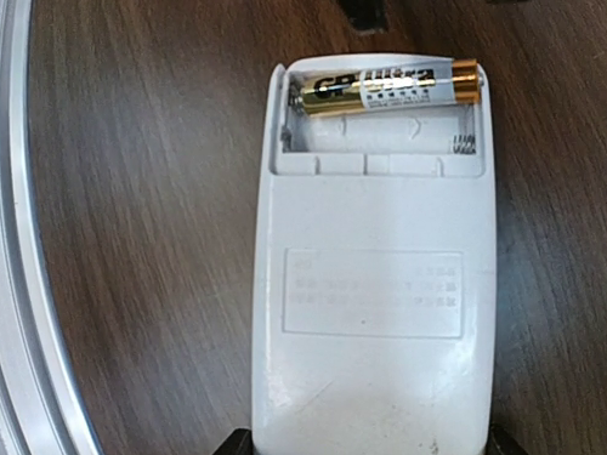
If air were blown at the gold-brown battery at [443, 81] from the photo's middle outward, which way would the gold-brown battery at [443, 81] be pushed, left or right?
right
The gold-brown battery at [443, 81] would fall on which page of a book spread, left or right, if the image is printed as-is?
right
